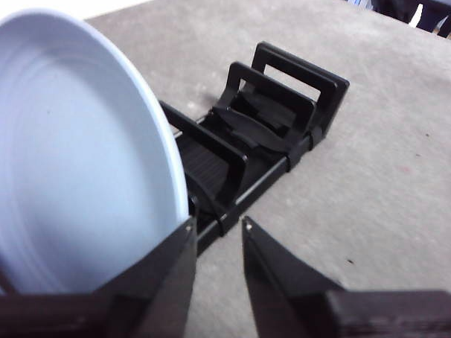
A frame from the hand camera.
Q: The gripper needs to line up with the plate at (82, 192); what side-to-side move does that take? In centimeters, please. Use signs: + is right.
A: -8.0
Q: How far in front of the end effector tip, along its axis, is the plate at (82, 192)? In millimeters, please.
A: 65
